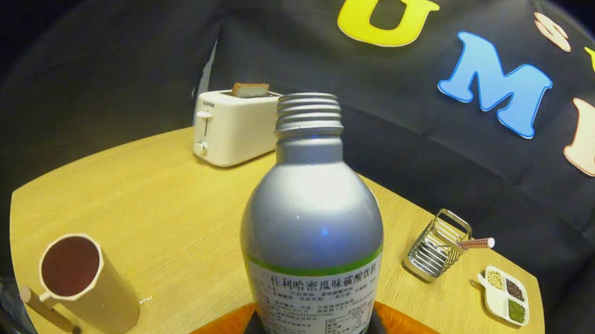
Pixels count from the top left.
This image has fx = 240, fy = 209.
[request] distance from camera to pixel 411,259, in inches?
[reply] The estimated depth of pixel 411,259 from the camera is 12.8 inches.
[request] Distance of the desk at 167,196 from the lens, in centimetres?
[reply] The camera is separated from the desk at 167,196 by 41.1 centimetres.
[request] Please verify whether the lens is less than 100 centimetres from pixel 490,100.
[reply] yes
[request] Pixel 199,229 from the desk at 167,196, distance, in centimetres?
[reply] Going straight from pixel 199,229 to the desk at 167,196 covers 12.7 centimetres.
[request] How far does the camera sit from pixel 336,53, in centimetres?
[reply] Pixel 336,53 lies at roughly 70.4 centimetres from the camera.
